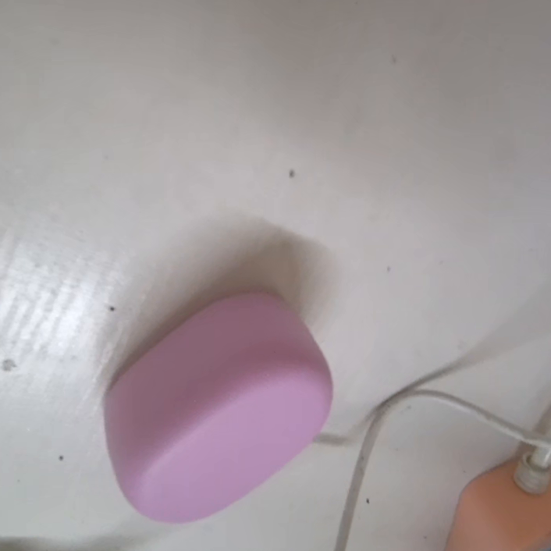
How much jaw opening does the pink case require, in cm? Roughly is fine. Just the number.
6

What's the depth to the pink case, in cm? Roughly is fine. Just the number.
12

